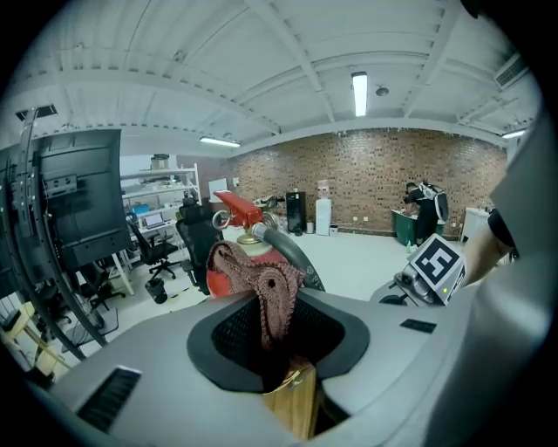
Check whether the distance from the camera to the brownish knitted cloth at pixel (x=261, y=284) is below 0.044 m.
[1] Yes
[2] No
2
Tell me how far into the scene the surface at (x=301, y=197) sits, measured from the camera.
[1] 1.2 m
[2] 4.9 m
[3] 1.9 m
[4] 3.1 m
4
For this image, determine the depth of the surface at (x=156, y=171).
[1] 2.1 m
[2] 4.3 m
1
Which object has the greater depth, the surface at (x=325, y=209) or the surface at (x=315, y=312)?
[1] the surface at (x=325, y=209)
[2] the surface at (x=315, y=312)
1
Find the depth of the surface at (x=303, y=185).
[1] 12.1 m
[2] 6.3 m
[3] 3.3 m
3
hey which is further back, the surface at (x=381, y=318) or the surface at (x=398, y=221)
[1] the surface at (x=398, y=221)
[2] the surface at (x=381, y=318)
1
